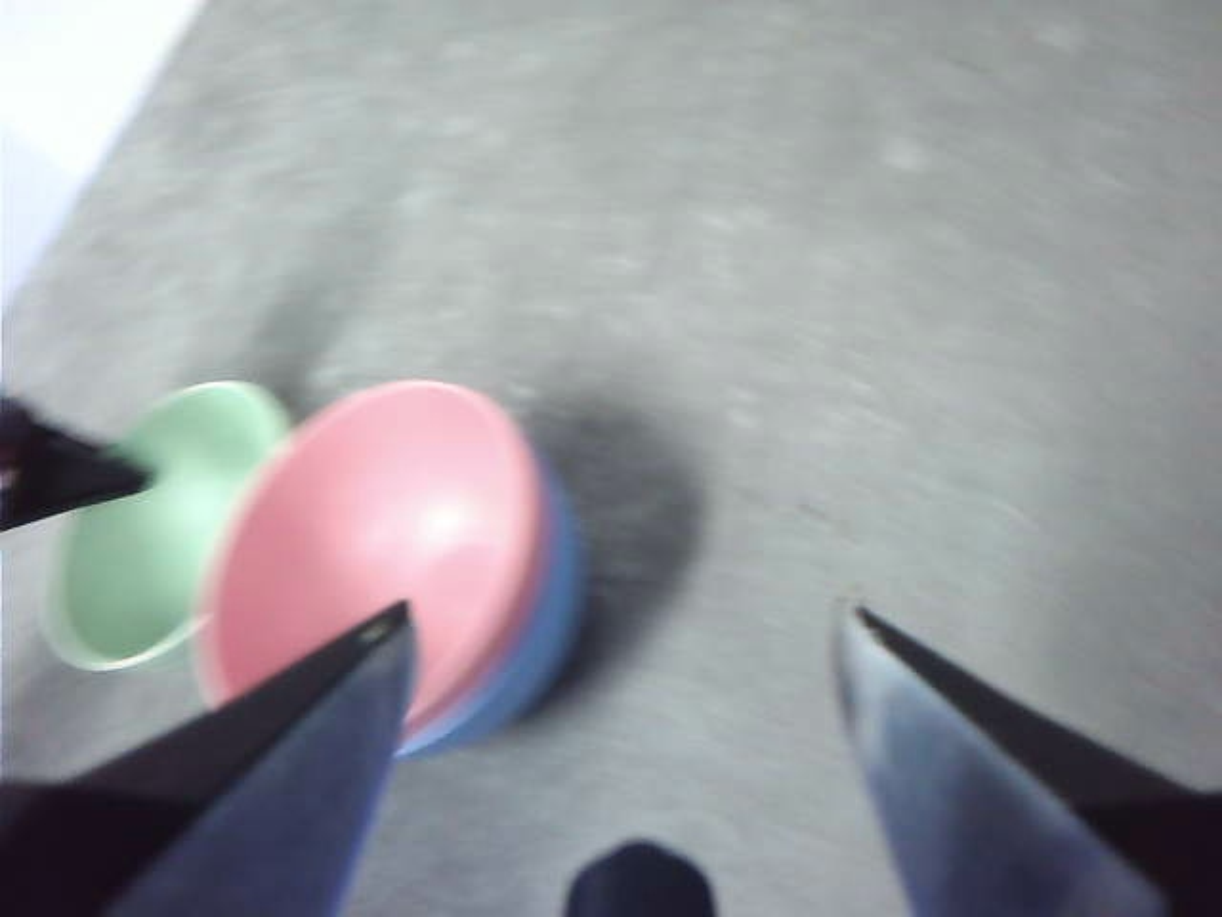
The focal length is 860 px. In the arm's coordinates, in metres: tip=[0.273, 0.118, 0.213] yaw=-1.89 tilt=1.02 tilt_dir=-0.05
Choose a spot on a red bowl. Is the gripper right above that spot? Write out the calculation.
Red bowl: at (375, 533)
Where the gripper would land: (858, 850)
Offset right in the image ≈ -0.193 m
Offset up in the image ≈ 0.138 m
Image right, in the arm's axes = (cos(yaw), sin(yaw)) = (cos(-1.89), sin(-1.89)) = (-0.314, -0.949)
Image up, in the arm's axes = (-sin(yaw), cos(yaw)) = (0.949, -0.314)
Move = offset right * image right + offset up * image up = -0.193 * (-0.314, -0.949) + 0.138 * (0.949, -0.314) = (0.192, 0.140) m
Target = tip + move = (0.273, 0.118) + (0.192, 0.140) = (0.465, 0.258) m
Length of the move = sqrt(0.192^2 + 0.140^2) = 0.238 m
Lined up (within 0.02 m)? 0.238 >= 0.02, so no
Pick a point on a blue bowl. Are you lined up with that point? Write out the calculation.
Blue bowl: at (545, 612)
Where the gripper would land: (858, 850)
Offset right in the image ≈ -0.086 m
Offset up in the image ≈ 0.070 m
Image right, in the arm's axes = (cos(yaw), sin(yaw)) = (cos(-1.89), sin(-1.89)) = (-0.314, -0.949)
Image up, in the arm's axes = (-sin(yaw), cos(yaw)) = (0.949, -0.314)
Move = offset right * image right + offset up * image up = -0.086 * (-0.314, -0.949) + 0.070 * (0.949, -0.314) = (0.093, 0.060) m
Target = tip + move = (0.273, 0.118) + (0.093, 0.060) = (0.366, 0.178) m
Length of the move = sqrt(0.093^2 + 0.060^2) = 0.111 m
Lined up (within 0.02 m)? 0.111 >= 0.02, so no
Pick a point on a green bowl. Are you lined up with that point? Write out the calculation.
Green bowl: at (146, 526)
Where the gripper would land: (858, 850)
Offset right in the image ≈ -0.343 m
Offset up in the image ≈ 0.171 m
Image right, in the arm's axes = (cos(yaw), sin(yaw)) = (cos(-1.89), sin(-1.89)) = (-0.314, -0.949)
Image up, in the arm's axes = (-sin(yaw), cos(yaw)) = (0.949, -0.314)
Move = offset right * image right + offset up * image up = -0.343 * (-0.314, -0.949) + 0.171 * (0.949, -0.314) = (0.270, 0.272) m
Target = tip + move = (0.273, 0.118) + (0.270, 0.272) = (0.543, 0.390) m
Length of the move = sqrt(0.270^2 + 0.272^2) = 0.383 m
Lined up (within 0.02 m)? 0.383 >= 0.02, so no
